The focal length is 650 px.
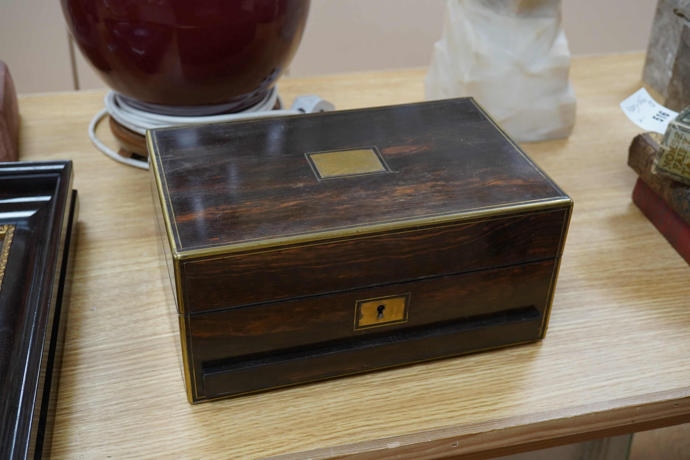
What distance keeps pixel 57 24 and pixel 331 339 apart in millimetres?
997

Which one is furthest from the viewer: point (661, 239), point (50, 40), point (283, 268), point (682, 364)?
point (50, 40)

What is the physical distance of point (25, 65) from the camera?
48.8 inches

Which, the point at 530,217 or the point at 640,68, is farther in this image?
the point at 640,68

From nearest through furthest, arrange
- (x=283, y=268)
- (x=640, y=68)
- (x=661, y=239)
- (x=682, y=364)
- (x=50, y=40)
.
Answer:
(x=283, y=268) < (x=682, y=364) < (x=661, y=239) < (x=640, y=68) < (x=50, y=40)

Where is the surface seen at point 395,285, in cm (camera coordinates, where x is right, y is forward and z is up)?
(4, 49, -4)

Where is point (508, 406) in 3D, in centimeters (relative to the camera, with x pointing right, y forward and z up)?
(13, 51, -14)

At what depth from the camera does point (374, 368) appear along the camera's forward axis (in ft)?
1.75

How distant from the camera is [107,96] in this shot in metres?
0.76

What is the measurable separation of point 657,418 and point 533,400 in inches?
4.0

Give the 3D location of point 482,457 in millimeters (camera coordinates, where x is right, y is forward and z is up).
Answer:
(107, 504, -177)

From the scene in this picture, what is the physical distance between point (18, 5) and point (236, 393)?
38.9 inches

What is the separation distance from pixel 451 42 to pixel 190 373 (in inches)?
20.6

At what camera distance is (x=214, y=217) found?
0.47 m

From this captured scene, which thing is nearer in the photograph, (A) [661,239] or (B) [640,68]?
(A) [661,239]

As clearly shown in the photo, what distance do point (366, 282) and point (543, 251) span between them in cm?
15

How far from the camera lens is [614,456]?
0.63 m

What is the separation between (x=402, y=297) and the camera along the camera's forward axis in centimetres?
50

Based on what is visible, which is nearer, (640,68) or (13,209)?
(13,209)

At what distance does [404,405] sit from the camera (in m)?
0.51

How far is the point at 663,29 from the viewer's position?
89 cm

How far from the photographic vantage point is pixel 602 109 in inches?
36.1

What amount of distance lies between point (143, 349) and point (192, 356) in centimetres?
10
